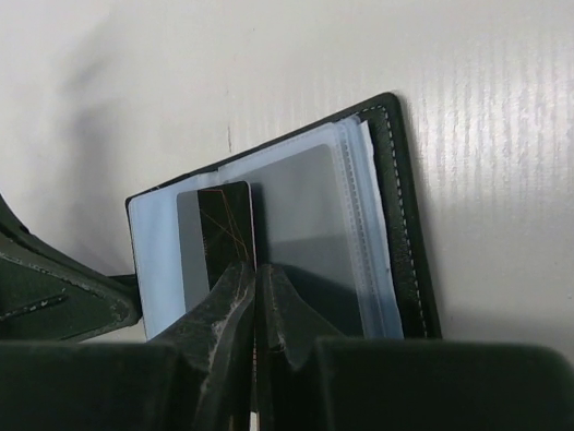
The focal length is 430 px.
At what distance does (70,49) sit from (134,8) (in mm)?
82

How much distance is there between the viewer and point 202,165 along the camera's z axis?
0.194 meters

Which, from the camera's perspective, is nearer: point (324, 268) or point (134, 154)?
point (324, 268)

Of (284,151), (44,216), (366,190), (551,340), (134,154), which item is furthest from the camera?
(44,216)

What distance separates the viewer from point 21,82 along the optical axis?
0.341 m

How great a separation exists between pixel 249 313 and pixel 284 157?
0.226ft

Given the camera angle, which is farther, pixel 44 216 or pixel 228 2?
pixel 44 216

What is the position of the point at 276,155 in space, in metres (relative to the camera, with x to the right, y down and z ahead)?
(-0.004, -0.022, 0.156)

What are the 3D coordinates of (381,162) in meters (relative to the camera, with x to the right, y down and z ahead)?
(0.028, -0.016, 0.129)

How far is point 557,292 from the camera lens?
0.356ft

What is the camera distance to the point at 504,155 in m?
0.115

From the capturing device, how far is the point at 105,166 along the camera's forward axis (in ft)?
0.827

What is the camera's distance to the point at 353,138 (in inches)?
5.30

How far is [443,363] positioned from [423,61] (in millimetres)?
114

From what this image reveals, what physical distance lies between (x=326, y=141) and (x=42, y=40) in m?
0.282

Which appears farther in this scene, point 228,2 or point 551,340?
point 228,2

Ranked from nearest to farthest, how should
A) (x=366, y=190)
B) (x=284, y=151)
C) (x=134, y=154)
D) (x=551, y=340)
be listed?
(x=551, y=340) → (x=366, y=190) → (x=284, y=151) → (x=134, y=154)

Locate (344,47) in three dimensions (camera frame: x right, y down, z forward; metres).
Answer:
(0.019, -0.056, 0.146)

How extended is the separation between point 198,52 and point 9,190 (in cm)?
27.7

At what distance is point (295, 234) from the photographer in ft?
0.489

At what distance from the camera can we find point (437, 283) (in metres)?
0.127

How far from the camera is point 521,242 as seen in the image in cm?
11.3
